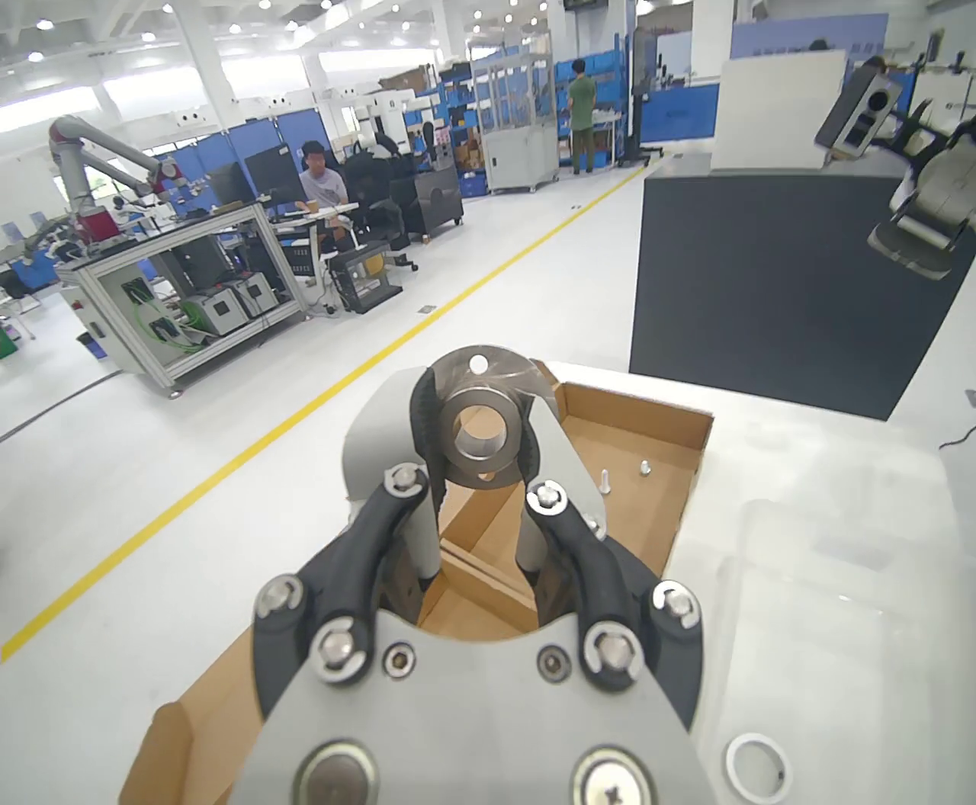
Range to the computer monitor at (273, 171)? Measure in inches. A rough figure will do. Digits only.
98
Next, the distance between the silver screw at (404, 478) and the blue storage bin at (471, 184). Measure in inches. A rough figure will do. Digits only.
268
